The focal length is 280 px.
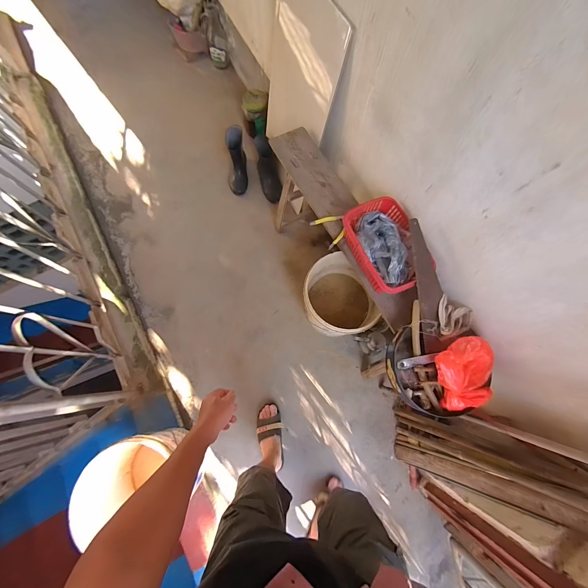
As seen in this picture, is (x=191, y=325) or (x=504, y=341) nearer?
(x=504, y=341)

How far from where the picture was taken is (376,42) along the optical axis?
686mm

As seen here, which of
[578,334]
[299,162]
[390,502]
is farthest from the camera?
[390,502]

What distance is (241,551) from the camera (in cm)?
48.7

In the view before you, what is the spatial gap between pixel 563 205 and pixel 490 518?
2.572ft

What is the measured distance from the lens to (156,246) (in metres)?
1.440

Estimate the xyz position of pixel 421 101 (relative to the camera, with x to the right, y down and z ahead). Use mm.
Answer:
(287, -435, 644)

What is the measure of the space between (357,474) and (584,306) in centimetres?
100.0

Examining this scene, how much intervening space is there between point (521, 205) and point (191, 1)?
78.14 inches

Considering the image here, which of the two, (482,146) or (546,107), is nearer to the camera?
(546,107)

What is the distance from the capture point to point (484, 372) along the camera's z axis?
744mm

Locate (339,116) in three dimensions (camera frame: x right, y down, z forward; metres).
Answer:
(0.153, -0.593, 0.953)

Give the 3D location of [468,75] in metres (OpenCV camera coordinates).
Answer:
(0.328, -0.410, 0.535)

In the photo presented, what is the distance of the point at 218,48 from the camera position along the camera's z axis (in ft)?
5.538

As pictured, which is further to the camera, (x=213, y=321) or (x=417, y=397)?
(x=213, y=321)

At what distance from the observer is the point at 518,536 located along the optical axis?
2.143ft

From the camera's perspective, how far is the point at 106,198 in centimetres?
149.2

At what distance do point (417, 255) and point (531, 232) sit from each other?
25.5cm

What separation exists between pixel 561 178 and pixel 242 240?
3.940 feet

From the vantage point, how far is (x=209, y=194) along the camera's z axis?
58.74 inches

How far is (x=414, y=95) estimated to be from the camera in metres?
0.650

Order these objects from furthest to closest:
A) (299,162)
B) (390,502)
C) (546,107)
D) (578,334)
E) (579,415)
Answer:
(390,502), (299,162), (579,415), (578,334), (546,107)

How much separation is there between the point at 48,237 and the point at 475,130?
140.2 centimetres
